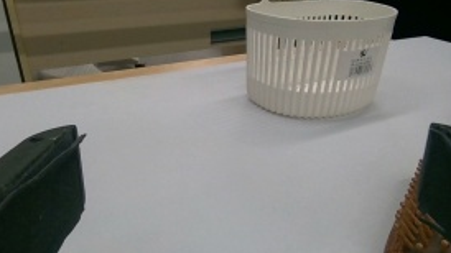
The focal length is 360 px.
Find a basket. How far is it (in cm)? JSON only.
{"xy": [315, 68], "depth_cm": 33.6}
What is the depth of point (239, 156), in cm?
30.4
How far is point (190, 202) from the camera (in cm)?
25.0
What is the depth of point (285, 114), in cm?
36.8
